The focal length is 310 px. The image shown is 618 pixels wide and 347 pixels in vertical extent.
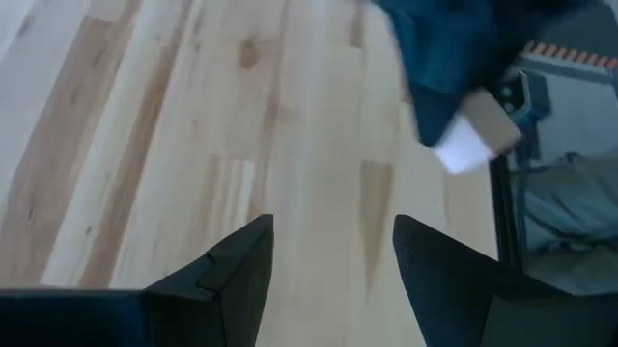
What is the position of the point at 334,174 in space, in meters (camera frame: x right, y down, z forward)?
(0.021, -0.001, 0.281)

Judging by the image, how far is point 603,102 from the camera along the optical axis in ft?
5.18

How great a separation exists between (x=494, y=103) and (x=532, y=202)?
58.4 centimetres

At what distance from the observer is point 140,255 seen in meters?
0.23

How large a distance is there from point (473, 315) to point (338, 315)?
194 millimetres

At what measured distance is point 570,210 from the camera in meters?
0.60

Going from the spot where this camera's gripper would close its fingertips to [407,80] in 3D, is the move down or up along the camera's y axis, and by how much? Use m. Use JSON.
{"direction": "up", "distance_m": 0.067}

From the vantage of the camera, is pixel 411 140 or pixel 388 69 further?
pixel 388 69

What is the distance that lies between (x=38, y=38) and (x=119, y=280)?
225mm

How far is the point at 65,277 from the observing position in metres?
0.22

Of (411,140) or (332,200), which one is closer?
(332,200)

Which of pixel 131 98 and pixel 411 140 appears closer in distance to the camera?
pixel 131 98

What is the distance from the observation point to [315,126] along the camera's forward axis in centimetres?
29.2

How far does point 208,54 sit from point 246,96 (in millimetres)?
58

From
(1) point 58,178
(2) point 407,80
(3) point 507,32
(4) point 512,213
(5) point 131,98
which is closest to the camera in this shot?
(3) point 507,32

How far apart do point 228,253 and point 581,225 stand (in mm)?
755

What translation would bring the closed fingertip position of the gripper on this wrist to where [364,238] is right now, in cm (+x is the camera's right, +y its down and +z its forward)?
(3.6, 3.4, 15.7)

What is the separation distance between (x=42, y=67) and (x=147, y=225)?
0.17 m

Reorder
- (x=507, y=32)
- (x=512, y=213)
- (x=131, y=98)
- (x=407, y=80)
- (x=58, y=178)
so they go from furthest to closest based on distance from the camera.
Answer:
(x=512, y=213)
(x=131, y=98)
(x=58, y=178)
(x=407, y=80)
(x=507, y=32)

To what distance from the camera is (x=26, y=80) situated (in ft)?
0.85

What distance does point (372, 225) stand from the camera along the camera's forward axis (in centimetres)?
27.2

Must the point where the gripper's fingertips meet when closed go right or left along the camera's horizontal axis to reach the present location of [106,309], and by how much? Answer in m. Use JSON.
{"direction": "left", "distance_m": 0.033}

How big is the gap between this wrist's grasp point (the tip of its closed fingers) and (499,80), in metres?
0.13

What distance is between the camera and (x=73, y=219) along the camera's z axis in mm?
231

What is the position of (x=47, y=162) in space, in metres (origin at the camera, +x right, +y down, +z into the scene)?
(-0.204, -0.011, 0.240)

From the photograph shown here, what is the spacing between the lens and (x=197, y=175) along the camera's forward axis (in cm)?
25.8

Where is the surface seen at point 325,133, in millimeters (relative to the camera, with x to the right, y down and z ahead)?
(14, -40, 292)
